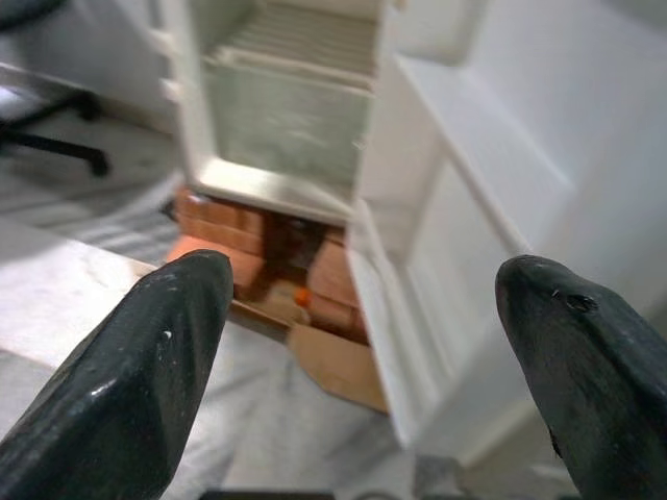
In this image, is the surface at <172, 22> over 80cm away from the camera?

no

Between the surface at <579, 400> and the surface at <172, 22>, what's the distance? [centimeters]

73.0cm

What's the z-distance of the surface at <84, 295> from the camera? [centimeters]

91.6cm

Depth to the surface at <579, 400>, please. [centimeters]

7.0cm

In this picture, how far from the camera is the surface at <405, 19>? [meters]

0.439m

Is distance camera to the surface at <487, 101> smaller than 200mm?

no

